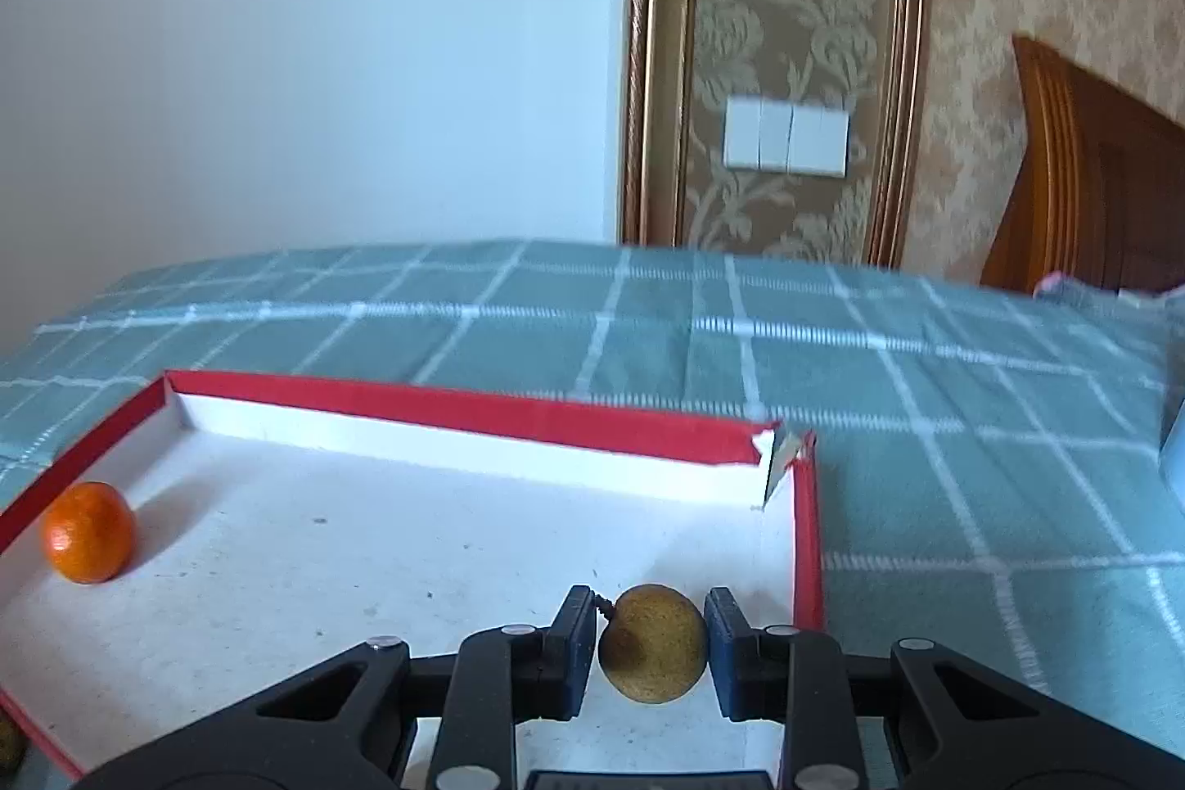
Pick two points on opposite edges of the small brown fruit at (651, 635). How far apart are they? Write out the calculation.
True size ~ 2.7 cm
Endpoints: (651, 583), (653, 704)
Size in pixels = sqrt((653 - 651)**2 + (704 - 583)**2) = 121 px
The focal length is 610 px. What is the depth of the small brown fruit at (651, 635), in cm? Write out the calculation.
Depth = focal length * true size / size in pixels = 610 * 2.7 / 121 = 13.6 cm
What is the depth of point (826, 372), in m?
0.34
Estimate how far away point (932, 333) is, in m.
0.40
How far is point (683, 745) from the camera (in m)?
0.15
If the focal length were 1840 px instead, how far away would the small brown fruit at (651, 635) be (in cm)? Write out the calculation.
Depth = focal length * true size / size in pixels = 1840 * 2.7 / 121 = 41.1 cm
